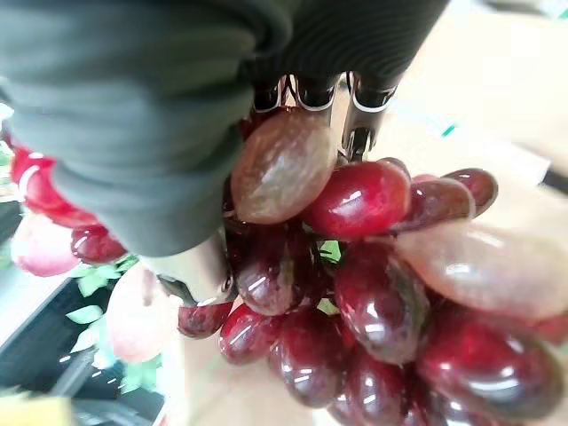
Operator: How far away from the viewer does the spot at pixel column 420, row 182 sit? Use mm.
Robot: In this image, the depth of the spot at pixel column 420, row 182 is roughly 97 mm.
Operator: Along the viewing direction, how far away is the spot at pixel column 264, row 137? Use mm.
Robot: The distance between the lens and the spot at pixel column 264, row 137 is 78 mm.
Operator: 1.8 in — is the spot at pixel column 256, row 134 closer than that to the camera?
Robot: no
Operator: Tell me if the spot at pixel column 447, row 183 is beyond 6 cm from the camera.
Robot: yes
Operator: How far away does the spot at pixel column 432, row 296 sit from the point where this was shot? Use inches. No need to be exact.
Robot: Seen from the camera, the spot at pixel column 432, row 296 lies at a depth of 3 in.
